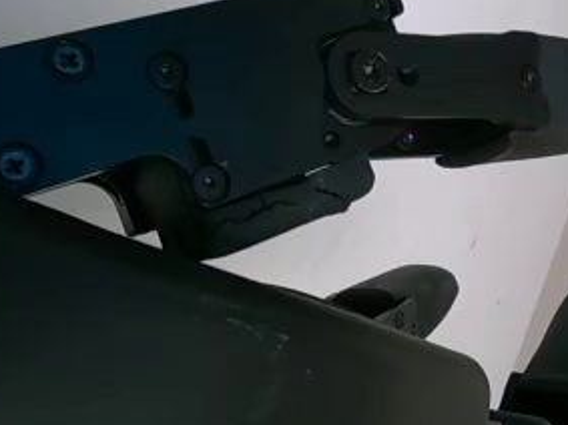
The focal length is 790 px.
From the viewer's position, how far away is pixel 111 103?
7.9 cm

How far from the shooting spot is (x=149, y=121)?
8.1 cm

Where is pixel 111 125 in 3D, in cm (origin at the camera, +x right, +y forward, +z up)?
(-1.6, 7.9, 0.8)

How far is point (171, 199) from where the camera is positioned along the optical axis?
8.6cm

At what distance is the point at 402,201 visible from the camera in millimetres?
405

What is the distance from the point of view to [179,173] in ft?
0.275

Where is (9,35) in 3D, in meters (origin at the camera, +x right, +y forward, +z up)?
(-0.067, 0.210, 0.045)

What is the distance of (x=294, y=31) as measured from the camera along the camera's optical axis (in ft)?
0.289

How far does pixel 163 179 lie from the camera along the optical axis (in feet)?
0.279

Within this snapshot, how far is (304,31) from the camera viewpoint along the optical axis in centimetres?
8.9

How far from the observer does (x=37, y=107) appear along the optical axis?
7.7 centimetres
